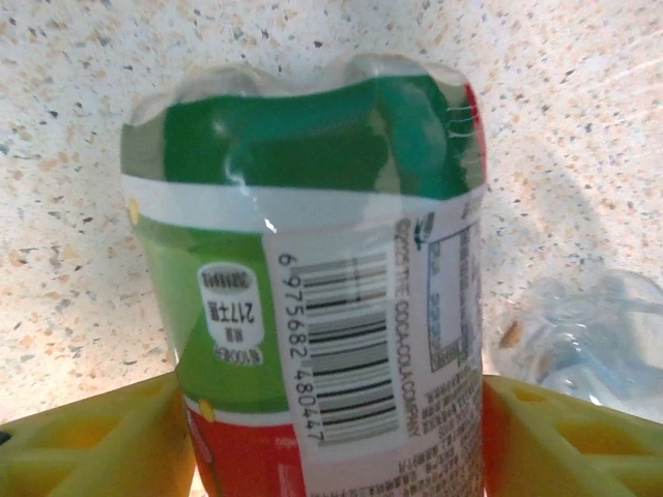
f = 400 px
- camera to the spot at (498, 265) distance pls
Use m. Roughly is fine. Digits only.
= 0.16
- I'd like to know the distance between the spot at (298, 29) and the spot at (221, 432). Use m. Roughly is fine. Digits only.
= 0.12
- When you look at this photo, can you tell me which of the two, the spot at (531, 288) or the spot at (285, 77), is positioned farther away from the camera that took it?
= spot at (531, 288)
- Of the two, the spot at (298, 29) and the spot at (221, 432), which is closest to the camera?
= spot at (221, 432)
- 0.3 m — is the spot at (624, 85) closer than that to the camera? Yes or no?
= Yes.
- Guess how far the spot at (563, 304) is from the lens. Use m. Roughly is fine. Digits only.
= 0.18
